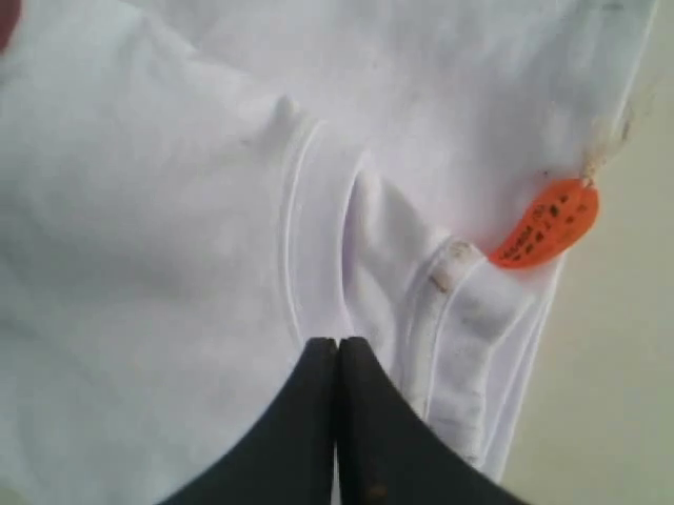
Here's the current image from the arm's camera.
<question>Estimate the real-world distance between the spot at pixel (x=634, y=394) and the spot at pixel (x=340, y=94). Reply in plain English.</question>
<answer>The real-world distance between the spot at pixel (x=634, y=394) and the spot at pixel (x=340, y=94) is approximately 0.136 meters.</answer>
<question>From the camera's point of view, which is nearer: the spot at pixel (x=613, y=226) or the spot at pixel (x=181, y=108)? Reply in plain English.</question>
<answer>In this photo, of the spot at pixel (x=613, y=226) and the spot at pixel (x=181, y=108), the one closer to the camera is the spot at pixel (x=613, y=226).</answer>
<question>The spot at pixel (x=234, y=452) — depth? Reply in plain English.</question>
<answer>In this image, the depth of the spot at pixel (x=234, y=452) is roughly 0.072 meters.</answer>
